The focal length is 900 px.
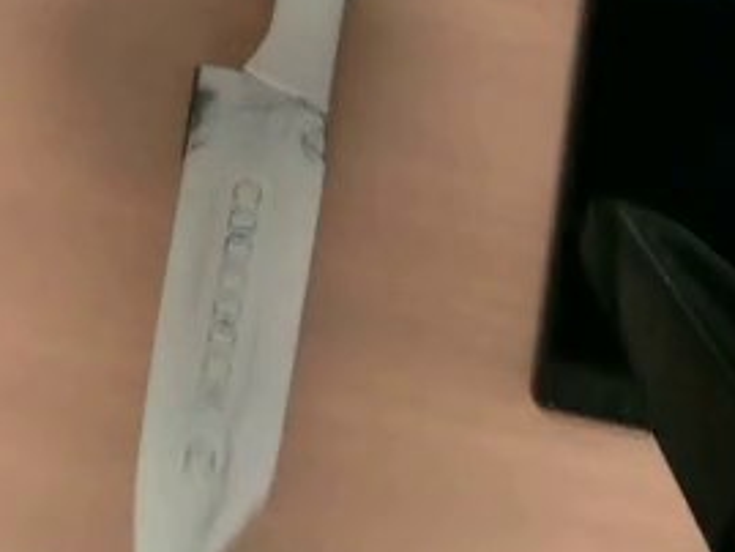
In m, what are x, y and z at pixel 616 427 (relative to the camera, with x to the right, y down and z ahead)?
(0.075, 0.047, 0.301)

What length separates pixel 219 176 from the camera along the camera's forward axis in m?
0.27

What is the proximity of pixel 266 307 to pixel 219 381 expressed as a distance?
2.6cm

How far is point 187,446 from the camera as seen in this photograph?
0.849 feet

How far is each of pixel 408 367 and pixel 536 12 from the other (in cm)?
13.2

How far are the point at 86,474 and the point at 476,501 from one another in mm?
120

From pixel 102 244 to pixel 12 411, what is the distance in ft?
0.19

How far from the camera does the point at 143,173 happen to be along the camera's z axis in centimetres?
28.2

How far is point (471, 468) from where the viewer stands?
0.945ft

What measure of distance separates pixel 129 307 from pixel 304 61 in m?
0.10

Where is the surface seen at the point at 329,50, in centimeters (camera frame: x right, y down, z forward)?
(-1.3, -7.3, 28.9)

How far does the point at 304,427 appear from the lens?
0.914ft

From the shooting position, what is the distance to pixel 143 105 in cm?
28.5

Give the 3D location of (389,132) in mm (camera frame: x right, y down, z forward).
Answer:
(6, -48, 302)

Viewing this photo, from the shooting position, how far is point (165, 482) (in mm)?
257

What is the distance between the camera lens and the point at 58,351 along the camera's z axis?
266 mm

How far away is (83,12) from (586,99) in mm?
172

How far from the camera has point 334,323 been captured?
0.29 metres
